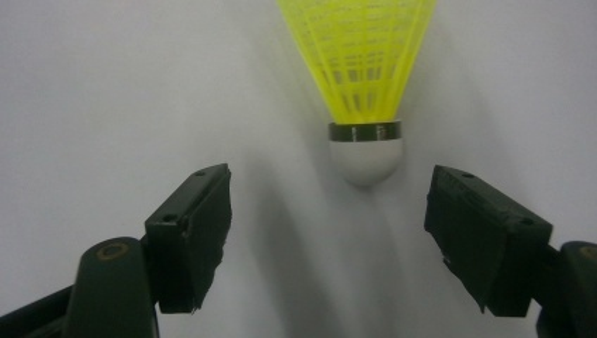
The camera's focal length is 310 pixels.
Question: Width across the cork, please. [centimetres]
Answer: 2.5 cm

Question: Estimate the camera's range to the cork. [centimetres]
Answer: 10.7 cm

